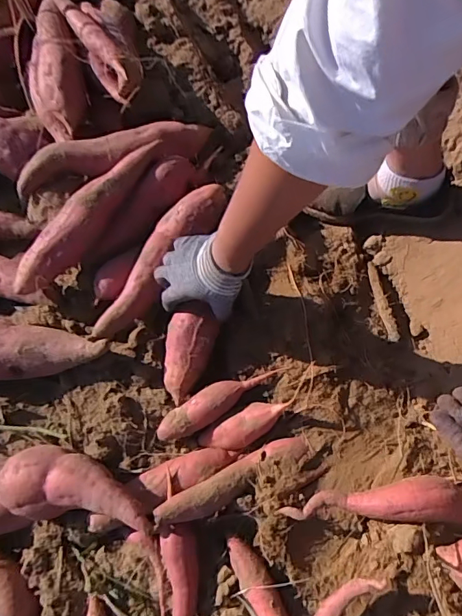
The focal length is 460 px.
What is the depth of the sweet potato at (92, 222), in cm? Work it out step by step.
Opposite edges: (154, 140), (28, 294)
Real span ≈ 26.5 cm
Apparent span = √((154 - 28)² + (294 - 140)²) = 199 px
Depth = focal length × real span / apparent span = 460 × 26.5 / 199 = 61.3 cm
